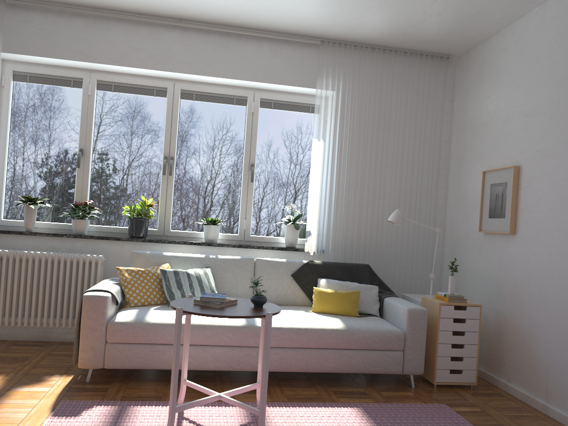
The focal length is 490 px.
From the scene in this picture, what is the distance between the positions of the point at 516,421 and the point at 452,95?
3.07 metres

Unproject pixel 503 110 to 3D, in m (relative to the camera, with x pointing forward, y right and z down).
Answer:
(4.03, 1.80, -0.91)

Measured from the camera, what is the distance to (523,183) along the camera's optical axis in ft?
12.2

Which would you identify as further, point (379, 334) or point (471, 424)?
point (379, 334)

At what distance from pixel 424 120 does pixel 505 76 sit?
864 millimetres

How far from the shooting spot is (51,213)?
4.51 m

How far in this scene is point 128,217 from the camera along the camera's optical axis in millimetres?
4396

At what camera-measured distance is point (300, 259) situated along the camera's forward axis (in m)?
4.63

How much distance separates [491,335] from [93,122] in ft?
12.9

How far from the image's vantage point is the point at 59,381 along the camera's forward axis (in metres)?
3.27

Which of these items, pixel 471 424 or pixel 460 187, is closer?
pixel 471 424

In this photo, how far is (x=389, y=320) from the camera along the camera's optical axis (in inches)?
154

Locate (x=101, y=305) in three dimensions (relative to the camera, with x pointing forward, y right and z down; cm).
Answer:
(325, -121, 55)

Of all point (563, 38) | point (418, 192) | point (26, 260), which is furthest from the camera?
point (418, 192)

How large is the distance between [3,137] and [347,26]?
321 cm

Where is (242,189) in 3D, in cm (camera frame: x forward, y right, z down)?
(475, -40, -31)

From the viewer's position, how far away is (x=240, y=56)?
14.9ft

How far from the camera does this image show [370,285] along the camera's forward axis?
164 inches

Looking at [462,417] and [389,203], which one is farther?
[389,203]

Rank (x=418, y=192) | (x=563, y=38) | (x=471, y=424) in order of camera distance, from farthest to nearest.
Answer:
(x=418, y=192)
(x=563, y=38)
(x=471, y=424)

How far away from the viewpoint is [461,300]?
3.76 metres

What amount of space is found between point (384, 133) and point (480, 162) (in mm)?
903

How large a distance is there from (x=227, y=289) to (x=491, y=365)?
7.31ft
